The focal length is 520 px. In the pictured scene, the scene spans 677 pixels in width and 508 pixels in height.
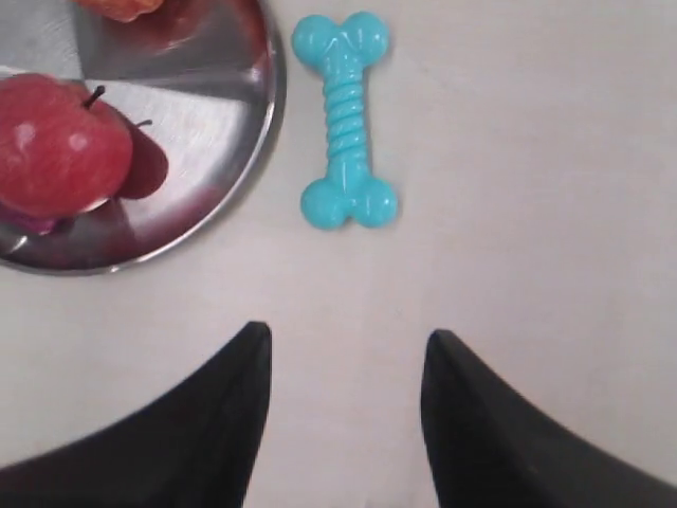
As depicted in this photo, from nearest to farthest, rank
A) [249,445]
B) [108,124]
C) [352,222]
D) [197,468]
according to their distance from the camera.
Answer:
[197,468], [249,445], [108,124], [352,222]

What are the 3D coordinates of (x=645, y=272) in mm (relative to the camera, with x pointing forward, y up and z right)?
(324, -24, 190)

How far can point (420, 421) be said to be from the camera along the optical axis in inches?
12.78

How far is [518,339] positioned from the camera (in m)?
0.325

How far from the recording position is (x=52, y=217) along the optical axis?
30.4 centimetres

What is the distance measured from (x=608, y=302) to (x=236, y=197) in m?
0.243

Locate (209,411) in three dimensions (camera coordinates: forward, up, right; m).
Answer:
(0.077, -0.026, -0.019)

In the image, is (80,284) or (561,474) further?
(80,284)

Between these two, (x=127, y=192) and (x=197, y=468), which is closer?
(x=197, y=468)

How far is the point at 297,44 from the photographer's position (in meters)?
0.324

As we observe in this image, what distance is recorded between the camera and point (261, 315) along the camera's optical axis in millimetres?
336

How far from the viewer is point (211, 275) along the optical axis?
0.340 metres

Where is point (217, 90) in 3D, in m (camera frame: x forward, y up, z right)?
(0.345, 0.095, -0.079)

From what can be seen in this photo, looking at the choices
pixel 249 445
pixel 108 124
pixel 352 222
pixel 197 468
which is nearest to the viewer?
pixel 197 468

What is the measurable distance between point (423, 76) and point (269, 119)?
4.11 inches

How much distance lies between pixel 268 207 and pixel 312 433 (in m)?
0.146

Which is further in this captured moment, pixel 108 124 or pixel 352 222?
pixel 352 222

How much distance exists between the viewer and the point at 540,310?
325mm

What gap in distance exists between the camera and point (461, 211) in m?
0.333

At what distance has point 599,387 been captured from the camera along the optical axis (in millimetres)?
320

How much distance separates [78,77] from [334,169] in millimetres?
186

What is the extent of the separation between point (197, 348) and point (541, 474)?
0.299 meters

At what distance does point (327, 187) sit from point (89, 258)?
0.529 ft
